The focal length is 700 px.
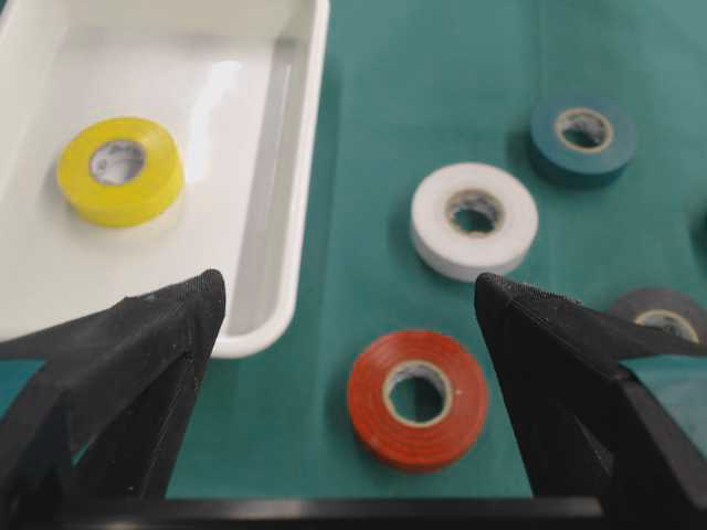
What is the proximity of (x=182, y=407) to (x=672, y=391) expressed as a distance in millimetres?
89

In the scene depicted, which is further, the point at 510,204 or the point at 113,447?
the point at 510,204

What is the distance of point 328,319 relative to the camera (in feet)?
1.347

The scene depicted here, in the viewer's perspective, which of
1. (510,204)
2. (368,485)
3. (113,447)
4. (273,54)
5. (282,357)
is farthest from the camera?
(273,54)

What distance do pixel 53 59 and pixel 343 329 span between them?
0.302 meters

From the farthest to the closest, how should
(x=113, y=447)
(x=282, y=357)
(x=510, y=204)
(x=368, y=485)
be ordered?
(x=510, y=204) → (x=282, y=357) → (x=368, y=485) → (x=113, y=447)

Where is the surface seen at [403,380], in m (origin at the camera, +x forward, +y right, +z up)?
(0.390, 0.034, -0.067)

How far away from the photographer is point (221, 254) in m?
0.430

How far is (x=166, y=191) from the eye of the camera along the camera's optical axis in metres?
0.435

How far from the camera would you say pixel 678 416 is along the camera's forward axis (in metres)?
0.090

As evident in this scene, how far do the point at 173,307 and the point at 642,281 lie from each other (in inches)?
14.35

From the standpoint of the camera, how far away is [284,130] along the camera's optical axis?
1.559 ft

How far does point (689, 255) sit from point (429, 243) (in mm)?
166

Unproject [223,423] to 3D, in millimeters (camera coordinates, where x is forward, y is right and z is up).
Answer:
(379, -64, -88)

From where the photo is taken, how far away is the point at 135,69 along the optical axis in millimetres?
508

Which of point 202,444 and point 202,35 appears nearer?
point 202,444

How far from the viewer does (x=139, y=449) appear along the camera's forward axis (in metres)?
0.128

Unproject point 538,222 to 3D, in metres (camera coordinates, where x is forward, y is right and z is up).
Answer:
(0.446, 0.125, 0.024)

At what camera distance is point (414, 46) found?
0.524m

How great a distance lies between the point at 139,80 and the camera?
50.3cm

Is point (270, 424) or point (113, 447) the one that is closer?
point (113, 447)

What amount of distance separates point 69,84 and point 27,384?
45.9 cm

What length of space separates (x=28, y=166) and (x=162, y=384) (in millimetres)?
378
